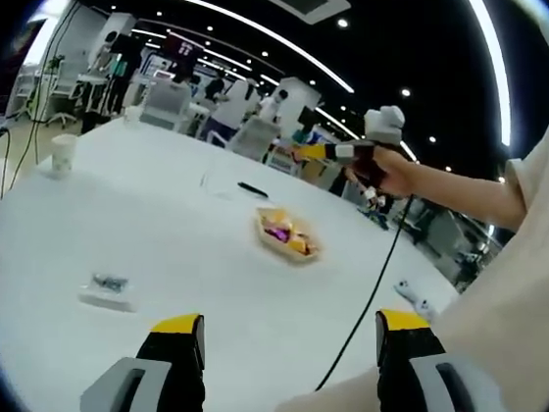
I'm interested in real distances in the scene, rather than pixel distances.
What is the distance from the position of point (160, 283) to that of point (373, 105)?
5.372 meters

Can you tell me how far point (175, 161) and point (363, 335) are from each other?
75.1cm

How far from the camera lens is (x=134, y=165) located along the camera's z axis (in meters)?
0.494

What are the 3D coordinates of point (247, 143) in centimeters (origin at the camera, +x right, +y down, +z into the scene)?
(-26.0, -59.3, 190.9)

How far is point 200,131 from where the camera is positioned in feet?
8.391

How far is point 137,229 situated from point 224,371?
27.8 cm

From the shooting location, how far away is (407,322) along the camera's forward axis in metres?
0.079

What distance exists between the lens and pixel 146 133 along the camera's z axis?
75.6 cm

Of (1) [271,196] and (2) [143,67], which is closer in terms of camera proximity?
(1) [271,196]

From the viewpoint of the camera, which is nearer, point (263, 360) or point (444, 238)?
point (263, 360)

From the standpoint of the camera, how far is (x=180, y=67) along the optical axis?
2.108 meters

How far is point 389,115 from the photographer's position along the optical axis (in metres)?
0.305

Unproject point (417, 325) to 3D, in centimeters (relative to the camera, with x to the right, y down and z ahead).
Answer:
(7.2, 6.0, 7.4)

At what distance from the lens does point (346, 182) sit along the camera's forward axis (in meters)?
1.691

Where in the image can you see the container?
[284,235]

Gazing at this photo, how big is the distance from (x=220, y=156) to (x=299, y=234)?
600 millimetres

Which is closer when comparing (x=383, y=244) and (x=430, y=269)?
(x=383, y=244)

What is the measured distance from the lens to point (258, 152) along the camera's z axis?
2.092m
